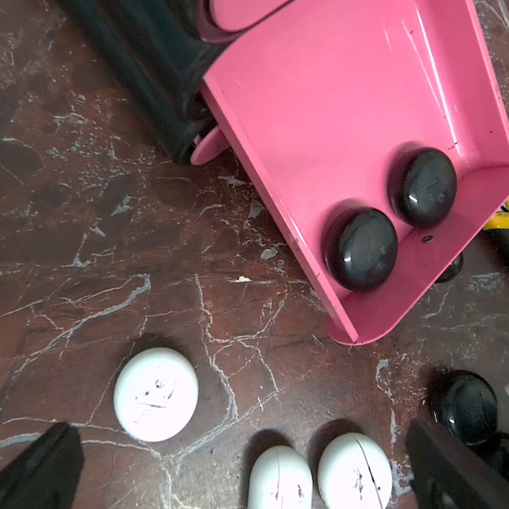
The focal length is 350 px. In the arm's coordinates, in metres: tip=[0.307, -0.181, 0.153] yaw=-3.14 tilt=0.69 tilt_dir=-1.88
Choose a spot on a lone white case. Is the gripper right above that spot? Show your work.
Lone white case: at (156, 393)
Where the gripper would land: (193, 363)
Error right in the image ≈ -0.022 m
Error up in the image ≈ -0.014 m
Image right, in the arm's axes = (cos(yaw), sin(yaw)) = (cos(-3.14), sin(-3.14)) = (-1.000, -0.002)
Image up, in the arm's axes = (-sin(yaw), cos(yaw)) = (0.002, -1.000)
Move = error right × image right + error up × image up = -0.022 × (-1.000, -0.002) + (-0.014) × (0.002, -1.000) = (0.022, 0.014) m
Target = tip + move = (0.307, -0.181) + (0.022, 0.014) = (0.329, -0.167) m
Length of the move = √(0.022² + 0.014²) = 0.026 m
Lined up (within 0.02 m)? 0.026 ≥ 0.02, so no
